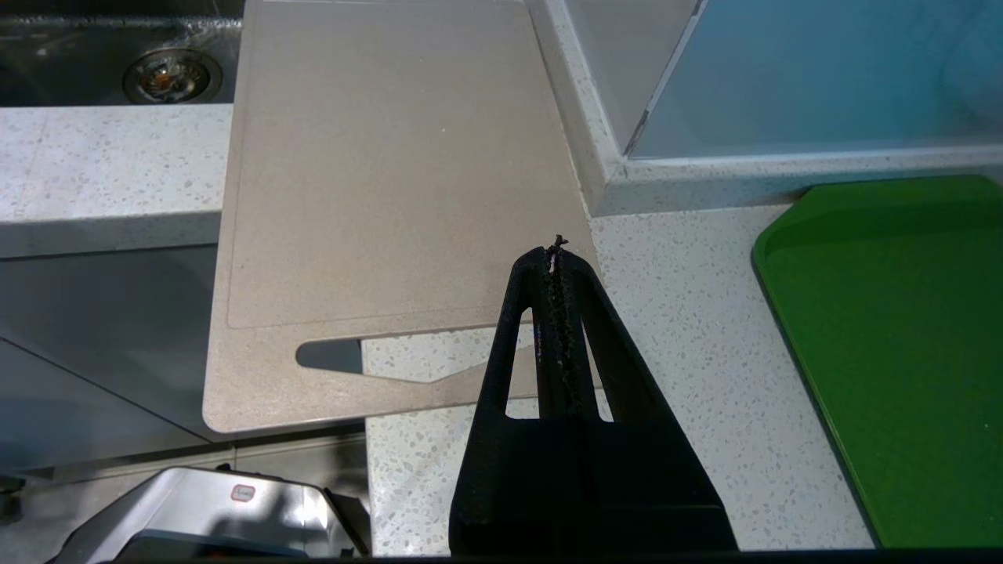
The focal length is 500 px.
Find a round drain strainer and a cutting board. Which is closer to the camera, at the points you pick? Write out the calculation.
Round drain strainer: at (175, 75), depth ≈ 63.6 cm
Cutting board: at (402, 182), depth ≈ 35.5 cm
Depths: 35.5 < 63.6
Closer to the camera: cutting board
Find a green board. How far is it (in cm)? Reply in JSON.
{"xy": [879, 257], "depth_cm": 39.8}
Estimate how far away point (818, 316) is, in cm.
35.9
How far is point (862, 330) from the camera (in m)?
0.358
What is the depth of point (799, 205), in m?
0.392
